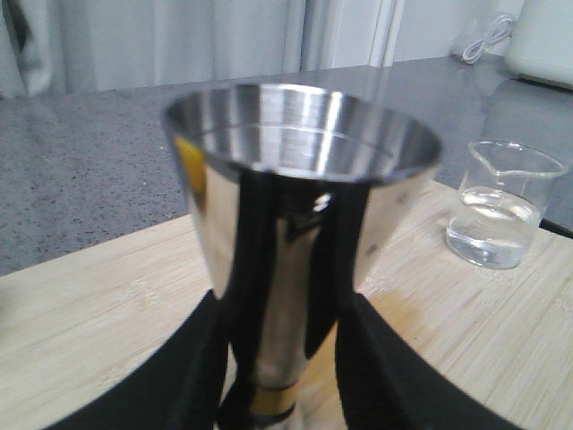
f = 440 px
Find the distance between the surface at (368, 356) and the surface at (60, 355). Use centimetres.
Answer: 12.7 centimetres
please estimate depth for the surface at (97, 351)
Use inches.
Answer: 6.7 inches
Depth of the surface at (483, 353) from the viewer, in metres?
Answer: 0.191 metres
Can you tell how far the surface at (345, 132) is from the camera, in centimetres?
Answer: 10.0 centimetres
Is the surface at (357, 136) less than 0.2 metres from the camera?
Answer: Yes
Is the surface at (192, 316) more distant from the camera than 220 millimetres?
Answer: No
